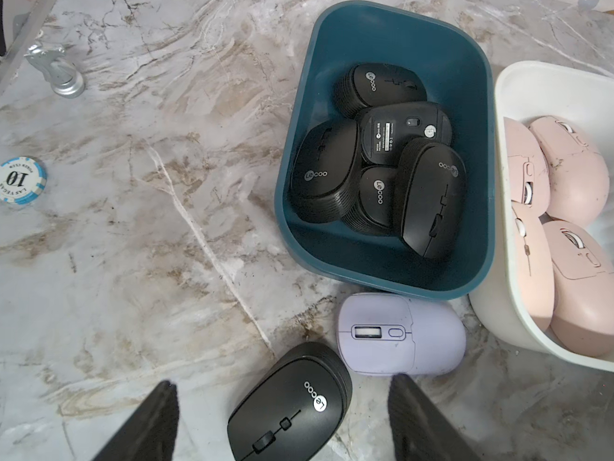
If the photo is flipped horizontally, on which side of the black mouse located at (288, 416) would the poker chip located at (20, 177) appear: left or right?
Right

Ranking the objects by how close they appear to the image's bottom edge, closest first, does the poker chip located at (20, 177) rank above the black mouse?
No

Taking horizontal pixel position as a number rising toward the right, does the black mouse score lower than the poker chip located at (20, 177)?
No

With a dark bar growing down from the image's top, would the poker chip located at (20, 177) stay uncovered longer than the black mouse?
No

